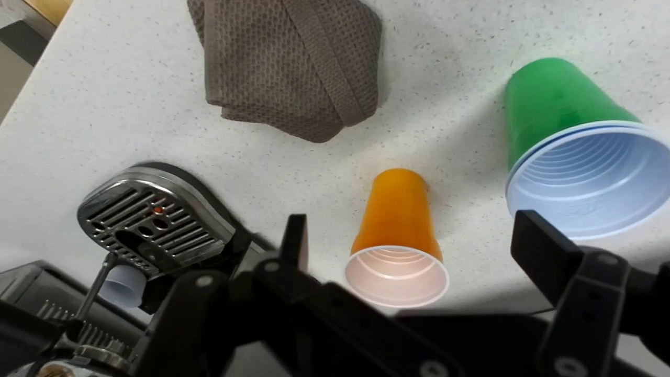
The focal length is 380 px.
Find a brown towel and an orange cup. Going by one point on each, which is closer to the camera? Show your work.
Brown towel: pixel (291, 48), depth ≈ 28.2 cm
Orange cup: pixel (396, 275), depth ≈ 35.3 cm
Comparison: 28.2 < 35.3
Closer to the camera: brown towel
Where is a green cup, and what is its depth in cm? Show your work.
Location: (589, 160)
Opposite edges: (586, 77), (588, 238)
Size in pixels = √((588 − 586)² + (238 − 77)²) = 161 px
Real size ≈ 11.1 cm
Depth = focal length × real size ÷ size in pixels = 380 × 11.1 ÷ 161 = 26.2 cm
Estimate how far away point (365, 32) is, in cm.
28.2
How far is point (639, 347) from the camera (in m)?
0.448
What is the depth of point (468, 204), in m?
0.420
